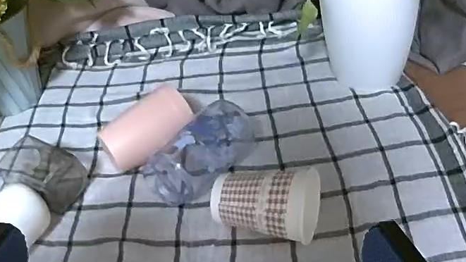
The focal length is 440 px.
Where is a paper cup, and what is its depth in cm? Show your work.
Position in the image: (279, 203)
Endpoints: (262, 232), (267, 171)
Apparent span = sqrt((267 - 262)**2 + (232 - 171)**2) = 61 px
True span ~ 5.6 cm
Distance from the camera = focal length * true span / apparent span = 440 * 5.6 / 61 = 40.4 cm
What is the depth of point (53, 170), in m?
0.46
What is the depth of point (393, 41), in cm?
51.4
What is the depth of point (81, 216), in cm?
46.8
